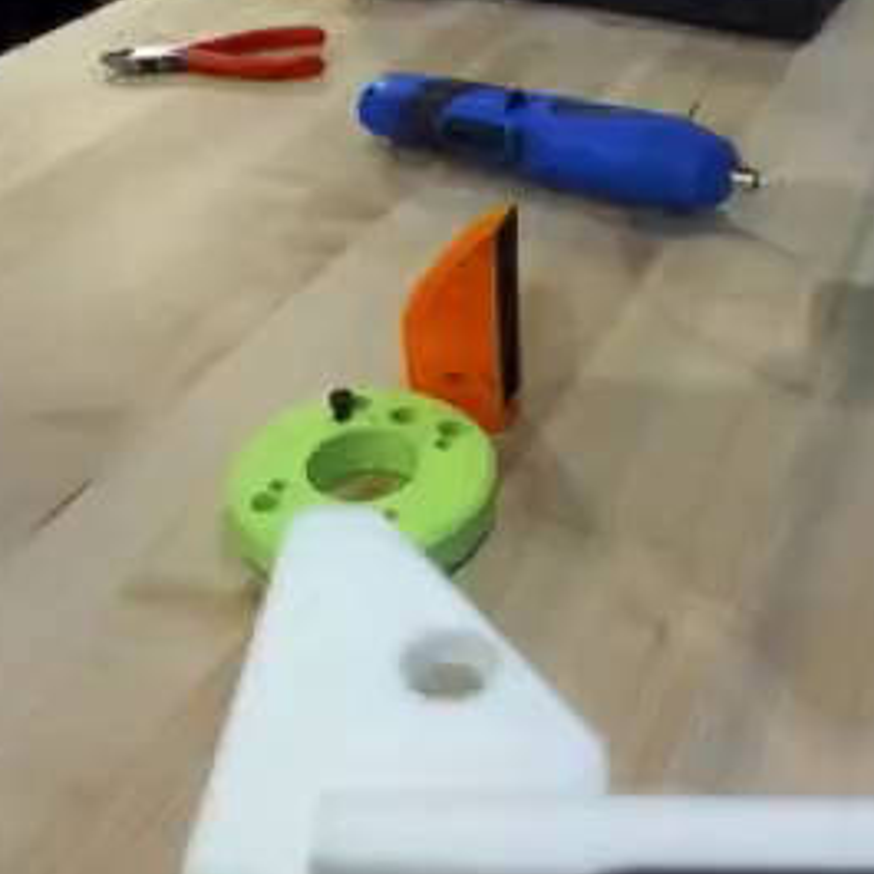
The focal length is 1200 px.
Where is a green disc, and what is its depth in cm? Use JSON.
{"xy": [364, 473], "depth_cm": 42.3}
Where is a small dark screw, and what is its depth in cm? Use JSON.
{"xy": [341, 404], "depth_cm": 42.0}
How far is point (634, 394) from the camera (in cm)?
47.4
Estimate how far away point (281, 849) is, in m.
0.11
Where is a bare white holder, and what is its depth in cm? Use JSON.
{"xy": [420, 707], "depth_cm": 12.4}
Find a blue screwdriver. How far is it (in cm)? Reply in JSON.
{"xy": [542, 140], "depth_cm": 58.8}
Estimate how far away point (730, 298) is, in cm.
53.2
